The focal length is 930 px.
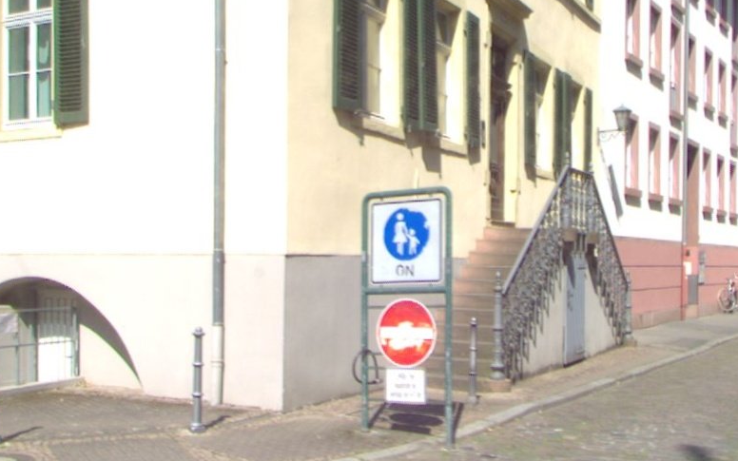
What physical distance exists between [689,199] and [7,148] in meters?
21.5

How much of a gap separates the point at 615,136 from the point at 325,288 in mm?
12900

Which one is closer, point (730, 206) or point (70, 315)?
point (70, 315)

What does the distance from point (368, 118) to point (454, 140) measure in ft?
8.68

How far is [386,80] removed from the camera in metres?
11.5

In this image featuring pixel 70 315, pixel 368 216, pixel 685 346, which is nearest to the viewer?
pixel 368 216

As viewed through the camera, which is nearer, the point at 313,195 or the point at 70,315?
the point at 313,195

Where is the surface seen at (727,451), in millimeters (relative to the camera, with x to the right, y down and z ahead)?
(3075, 1825, 7996)

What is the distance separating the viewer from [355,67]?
10321 millimetres

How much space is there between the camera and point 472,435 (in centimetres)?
870

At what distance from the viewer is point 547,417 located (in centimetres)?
975

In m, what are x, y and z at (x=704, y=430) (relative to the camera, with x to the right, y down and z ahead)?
(3.24, 1.86, 9.01)

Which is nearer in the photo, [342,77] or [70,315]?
[342,77]

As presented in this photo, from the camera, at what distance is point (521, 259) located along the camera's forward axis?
38.4ft

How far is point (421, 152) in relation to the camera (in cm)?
1206

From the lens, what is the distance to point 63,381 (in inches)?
424

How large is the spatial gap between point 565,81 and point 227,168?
31.7 ft

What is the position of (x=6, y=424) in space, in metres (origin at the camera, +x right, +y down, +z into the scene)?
(-3.30, 1.70, 8.38)

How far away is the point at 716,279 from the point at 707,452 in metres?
23.2

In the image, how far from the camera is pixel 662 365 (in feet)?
49.7

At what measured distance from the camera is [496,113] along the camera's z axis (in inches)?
591

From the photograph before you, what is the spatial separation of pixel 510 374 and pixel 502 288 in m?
1.18

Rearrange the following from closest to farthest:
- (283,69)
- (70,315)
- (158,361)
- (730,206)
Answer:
(283,69), (158,361), (70,315), (730,206)
